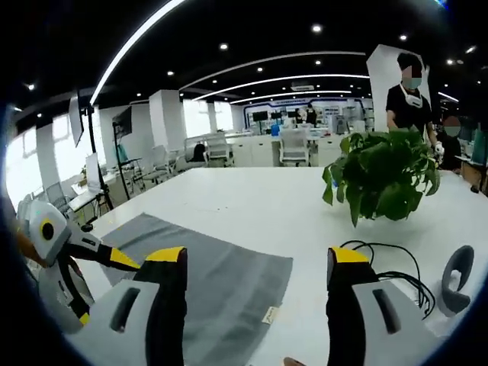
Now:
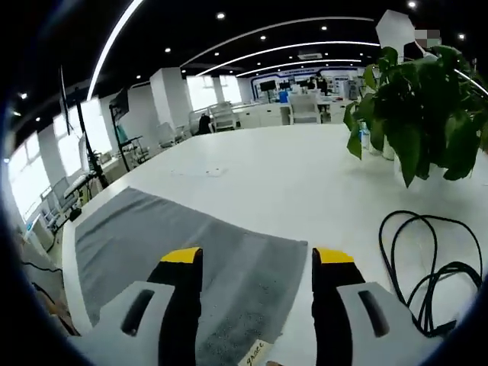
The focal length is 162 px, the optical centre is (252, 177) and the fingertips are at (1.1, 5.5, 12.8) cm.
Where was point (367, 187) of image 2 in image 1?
[332, 226]
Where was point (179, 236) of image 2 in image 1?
[207, 258]
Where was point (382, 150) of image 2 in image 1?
[342, 203]
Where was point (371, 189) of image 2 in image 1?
[335, 227]
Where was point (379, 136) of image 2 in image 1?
[341, 194]
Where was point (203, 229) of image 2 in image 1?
[228, 253]
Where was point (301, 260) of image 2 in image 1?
[288, 271]
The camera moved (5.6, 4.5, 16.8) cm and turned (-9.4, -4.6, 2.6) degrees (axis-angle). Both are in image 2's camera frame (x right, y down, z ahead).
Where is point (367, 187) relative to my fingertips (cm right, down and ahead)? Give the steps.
In image 1: (332, 226)
Lens distortion: too large to triangulate
Depth by eye ≈ 26.9 cm
Right of the camera ≈ 23.5 cm
Down from the camera ≈ 2.1 cm
From the fingertips = (right, down, depth) - fingertips = (23.5, 2.1, 26.9) - (1.1, 5.5, 12.8) = (22.4, -3.4, 14.1) cm
Between the fingers? no
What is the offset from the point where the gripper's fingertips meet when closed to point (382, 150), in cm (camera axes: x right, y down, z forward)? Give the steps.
In image 1: (342, 203)
Lens distortion: too large to triangulate
Depth by eye ≈ 21.7 cm
Right of the camera ≈ 23.4 cm
Down from the camera ≈ -4.9 cm
From the fingertips = (right, down, depth) - fingertips = (23.4, -4.9, 21.7) - (1.1, 5.5, 12.8) = (22.3, -10.4, 8.9) cm
Between the fingers? no
